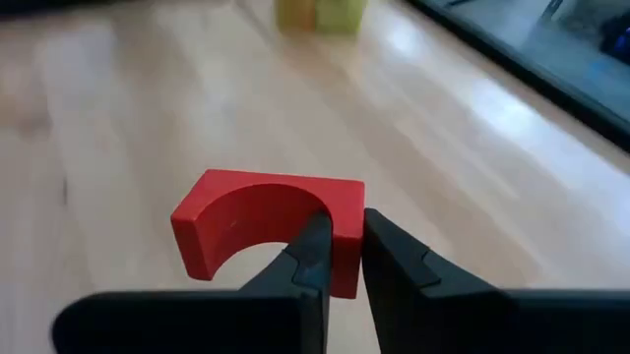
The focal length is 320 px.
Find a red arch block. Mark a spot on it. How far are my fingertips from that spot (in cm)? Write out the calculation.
Where the fingertips would meet: at (345, 231), depth ≈ 10.9 cm
Red arch block: at (243, 209), depth ≈ 11.4 cm
Forward = object depth - fingertip depth = 11.4 - 10.9 = 0.5 cm
Right of the fingertips ≈ -3.6 cm
Down from the fingertips ≈ -0.7 cm
Total distance = √(forward² + right² + down²) = √(0.5² + (-3.6)² + (-0.7)²) = 3.7 cm
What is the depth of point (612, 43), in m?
2.208
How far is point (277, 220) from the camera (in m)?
0.119
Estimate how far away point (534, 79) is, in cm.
38.4
